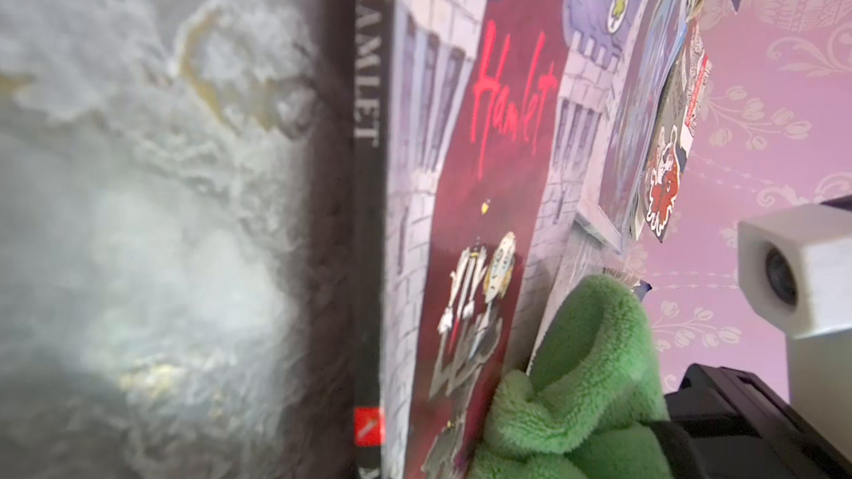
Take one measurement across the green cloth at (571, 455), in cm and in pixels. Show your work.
Physical size ≈ 6.5 cm
Edges: (467, 477), (656, 439)
Size in the image = √((656 - 467)² + (477 - 439)²) = 193 px
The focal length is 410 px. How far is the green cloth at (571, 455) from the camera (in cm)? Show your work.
Distance from the camera = focal length × physical size / size in the image = 410 × 6.5 / 193 = 13.8 cm
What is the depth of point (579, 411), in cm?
13.6
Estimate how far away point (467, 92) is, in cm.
8.1
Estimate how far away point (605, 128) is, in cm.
20.5
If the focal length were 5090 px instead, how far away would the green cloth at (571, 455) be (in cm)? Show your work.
Distance from the camera = focal length × physical size / size in the image = 5090 × 6.5 / 193 = 171.4 cm
